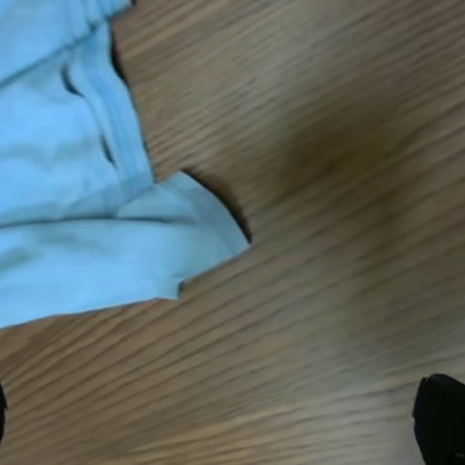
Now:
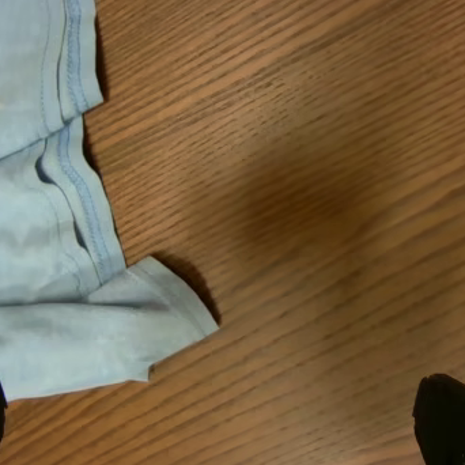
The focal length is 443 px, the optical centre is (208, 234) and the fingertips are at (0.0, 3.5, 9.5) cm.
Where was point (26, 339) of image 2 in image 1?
[56, 255]
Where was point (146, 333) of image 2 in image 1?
[175, 249]
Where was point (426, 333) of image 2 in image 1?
out of view
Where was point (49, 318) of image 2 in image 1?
[79, 234]
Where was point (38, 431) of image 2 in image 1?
[72, 346]
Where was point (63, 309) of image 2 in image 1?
[92, 225]
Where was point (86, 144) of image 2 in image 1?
[113, 53]
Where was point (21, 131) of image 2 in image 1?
[45, 38]
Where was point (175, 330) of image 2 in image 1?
[205, 246]
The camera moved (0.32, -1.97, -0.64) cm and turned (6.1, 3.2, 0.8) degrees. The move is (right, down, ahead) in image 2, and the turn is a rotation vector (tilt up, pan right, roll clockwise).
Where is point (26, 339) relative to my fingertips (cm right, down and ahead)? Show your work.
Same point in image 1: (56, 255)
Lens distortion: small
Without the rotation = (56, 255) rotated by (-6.1, -3.2, -0.8) degrees = (27, 306)
Shift in y = 306 - 339 = -33 px
Pixels from centre = 306 - 234 = 72 px
Depth = (focal length * move down - pixels from centre * move ahead) / shift = (443 * (-1.97) - 72 * (-0.64)) / (-33) = (-872.71 - (-46.08)) / (-33) = -826.63 / (-33) = 25.0 cm
Right of the camera = (x - centre x) * depth / focal length = (26 - 208) * 25.0 / 443 = -10.3 cm
Down from the camera = (y - centre y) * depth / focal length = (339 - 234) * 25.0 / 443 = 5.9 cm
Offset = (right, down, depth) - fingertips = (-10.3, 5.9, 25.0) - (0.0, 3.5, 9.5) = (-10.3, 2.4, 15.5) cm
Would closing now pinch that exact spot? no
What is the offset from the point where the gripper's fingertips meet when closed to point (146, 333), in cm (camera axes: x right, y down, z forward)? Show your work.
Same point in image 1: (175, 249)
Lens distortion: small
Without the rotation = (175, 249) rotated by (-6.1, -3.2, -0.8) degrees = (150, 297)
Shift in y = 297 - 333 = -36 px
Pixels from centre = 297 - 234 = 63 px
Depth = (focal length * move down - pixels from centre * move ahead) / shift = (443 * (-1.97) - 63 * (-0.64)) / (-36) = (-872.71 - (-40.32)) / (-36) = -832.39 / (-36) = 23.1 cm
Right of the camera = (x - centre x) * depth / focal length = (146 - 208) * 23.1 / 443 = -3.2 cm
Down from the camera = (y - centre y) * depth / focal length = (333 - 234) * 23.1 / 443 = 5.2 cm
Offset = (right, down, depth) - fingertips = (-3.2, 5.2, 23.1) - (0.0, 3.5, 9.5) = (-3.2, 1.7, 13.6) cm
Would closing now pinch that exact spot? no
